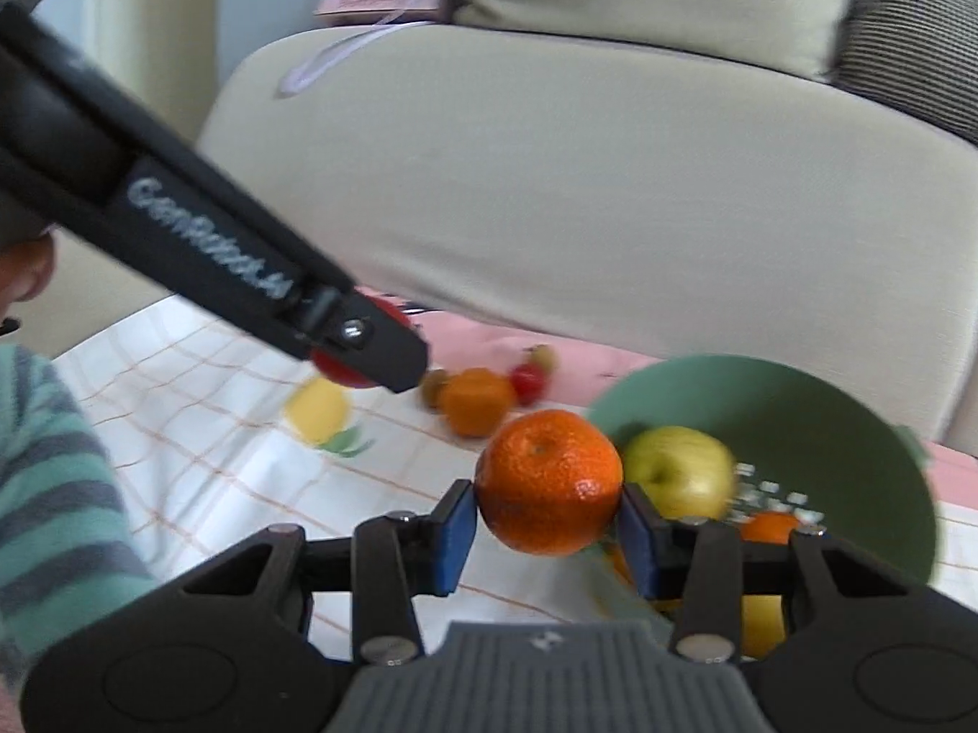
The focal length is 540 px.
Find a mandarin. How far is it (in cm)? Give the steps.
Pixel: (548, 491)
Opposite edges: (473, 483), (622, 483)
Span in pixels = 622 - 473 = 149 px
Real span ≈ 3.8 cm
Depth = focal length × real span / span in pixels = 540 × 3.8 / 149 = 13.8 cm
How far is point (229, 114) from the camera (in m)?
0.563
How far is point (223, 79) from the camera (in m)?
0.801
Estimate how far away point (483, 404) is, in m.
0.343
